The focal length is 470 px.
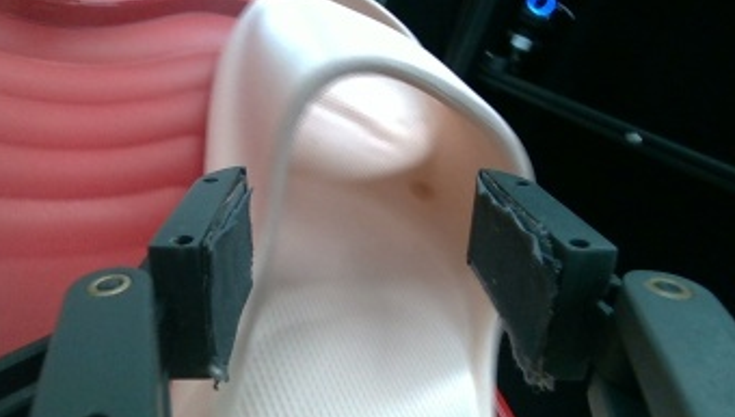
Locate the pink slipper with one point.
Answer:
(381, 281)

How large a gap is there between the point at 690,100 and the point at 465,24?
564 millimetres

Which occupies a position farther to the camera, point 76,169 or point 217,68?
point 217,68

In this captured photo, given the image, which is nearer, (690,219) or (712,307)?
(712,307)

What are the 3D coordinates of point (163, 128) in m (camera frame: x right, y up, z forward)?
(-0.080, 0.031, 0.178)

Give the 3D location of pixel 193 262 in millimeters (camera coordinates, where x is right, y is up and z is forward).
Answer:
(-28, -9, 74)

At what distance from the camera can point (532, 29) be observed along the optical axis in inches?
49.84

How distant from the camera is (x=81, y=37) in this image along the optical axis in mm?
172

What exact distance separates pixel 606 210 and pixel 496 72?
45.7 centimetres

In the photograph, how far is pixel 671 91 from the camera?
1062mm

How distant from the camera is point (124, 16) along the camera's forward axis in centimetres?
18.7

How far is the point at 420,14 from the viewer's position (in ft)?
4.497

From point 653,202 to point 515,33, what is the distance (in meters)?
0.555

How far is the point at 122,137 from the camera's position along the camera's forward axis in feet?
0.546

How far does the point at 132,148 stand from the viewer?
167 mm

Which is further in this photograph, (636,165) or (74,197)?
(636,165)

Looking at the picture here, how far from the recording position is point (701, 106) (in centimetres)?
102.4
